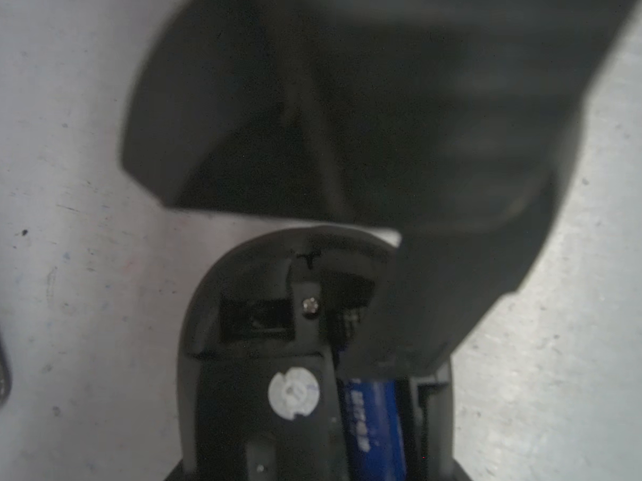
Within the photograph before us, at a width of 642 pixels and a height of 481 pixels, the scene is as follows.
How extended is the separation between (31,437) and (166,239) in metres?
0.07

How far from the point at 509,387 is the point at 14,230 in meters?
0.16

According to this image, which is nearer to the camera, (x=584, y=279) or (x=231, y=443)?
(x=231, y=443)

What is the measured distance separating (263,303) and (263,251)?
1.1cm

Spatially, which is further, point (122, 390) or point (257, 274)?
point (122, 390)

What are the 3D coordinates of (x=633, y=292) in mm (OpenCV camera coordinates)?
(80, 13, 103)

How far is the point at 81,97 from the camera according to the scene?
107 mm

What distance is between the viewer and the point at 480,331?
10.3 cm

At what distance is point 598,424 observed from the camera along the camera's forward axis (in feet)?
0.33

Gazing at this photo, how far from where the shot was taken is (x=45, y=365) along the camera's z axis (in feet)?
0.34

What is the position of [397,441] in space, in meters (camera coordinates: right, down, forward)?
(0.016, 0.041, 0.078)

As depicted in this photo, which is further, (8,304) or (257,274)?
(8,304)

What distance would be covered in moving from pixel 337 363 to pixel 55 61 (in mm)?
123

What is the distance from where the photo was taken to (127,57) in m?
0.11

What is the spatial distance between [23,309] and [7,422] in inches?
1.37

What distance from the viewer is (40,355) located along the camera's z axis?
0.10 m

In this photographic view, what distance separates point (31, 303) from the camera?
105mm

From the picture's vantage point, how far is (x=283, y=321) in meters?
0.08

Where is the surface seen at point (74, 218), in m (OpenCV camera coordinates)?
(-0.079, -0.006, 0.105)

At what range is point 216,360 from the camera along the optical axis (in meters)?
0.07
